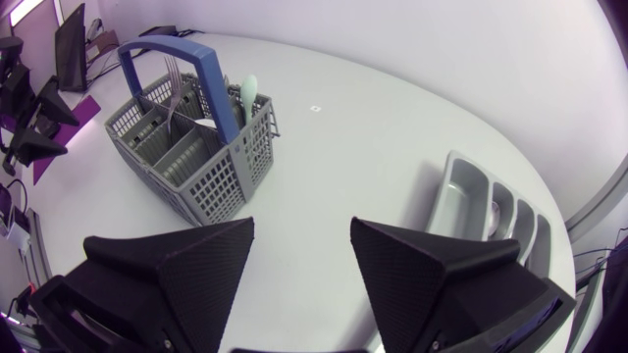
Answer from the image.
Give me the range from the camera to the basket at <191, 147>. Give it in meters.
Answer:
Around 0.233 meters.
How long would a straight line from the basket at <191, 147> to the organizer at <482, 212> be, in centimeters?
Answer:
I get 39.4 centimeters.
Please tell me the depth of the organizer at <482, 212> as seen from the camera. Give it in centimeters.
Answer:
I'd say 24.0 centimeters.
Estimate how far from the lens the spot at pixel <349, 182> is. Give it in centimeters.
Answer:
32.4 centimeters, roughly.
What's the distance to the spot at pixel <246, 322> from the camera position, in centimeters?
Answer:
It's about 19.8 centimeters away.
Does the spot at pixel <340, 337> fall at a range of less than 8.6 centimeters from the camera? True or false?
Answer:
false
